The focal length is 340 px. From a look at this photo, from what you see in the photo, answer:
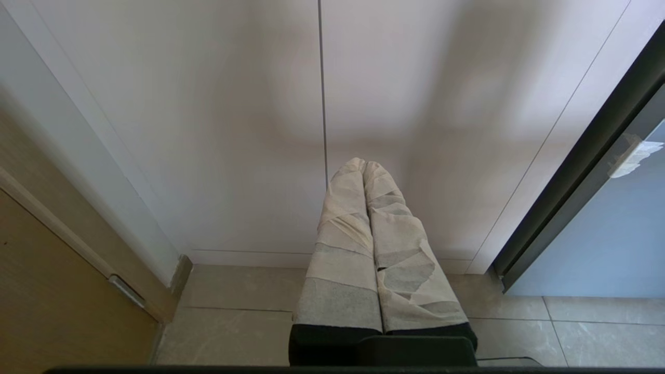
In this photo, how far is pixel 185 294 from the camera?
1126 millimetres

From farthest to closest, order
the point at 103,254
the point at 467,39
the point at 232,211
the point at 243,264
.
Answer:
the point at 243,264, the point at 232,211, the point at 103,254, the point at 467,39

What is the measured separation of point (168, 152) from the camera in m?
0.76

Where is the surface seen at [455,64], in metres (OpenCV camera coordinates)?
(0.213, -0.211, 0.587)

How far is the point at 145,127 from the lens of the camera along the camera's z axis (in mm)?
704

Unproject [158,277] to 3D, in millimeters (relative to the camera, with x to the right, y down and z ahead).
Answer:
(-504, 264, 982)

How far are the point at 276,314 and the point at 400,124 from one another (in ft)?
2.41

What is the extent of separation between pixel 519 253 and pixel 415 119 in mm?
604

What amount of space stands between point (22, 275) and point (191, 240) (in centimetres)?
49.8

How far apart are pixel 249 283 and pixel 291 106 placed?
71.3 cm

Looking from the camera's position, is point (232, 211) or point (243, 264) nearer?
point (232, 211)

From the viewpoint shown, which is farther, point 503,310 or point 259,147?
point 503,310

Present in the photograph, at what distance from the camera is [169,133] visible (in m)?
0.72

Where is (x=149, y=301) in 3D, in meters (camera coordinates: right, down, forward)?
(-0.499, 0.314, 0.923)

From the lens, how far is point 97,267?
73.4 cm

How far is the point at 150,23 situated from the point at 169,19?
31mm

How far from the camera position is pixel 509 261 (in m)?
1.04

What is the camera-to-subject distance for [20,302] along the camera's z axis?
558 millimetres

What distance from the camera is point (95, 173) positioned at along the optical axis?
0.71m

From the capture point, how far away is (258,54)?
581 mm

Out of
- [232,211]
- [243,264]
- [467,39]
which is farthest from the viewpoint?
[243,264]

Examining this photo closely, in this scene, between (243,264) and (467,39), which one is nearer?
(467,39)

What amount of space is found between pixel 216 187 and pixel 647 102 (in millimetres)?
897
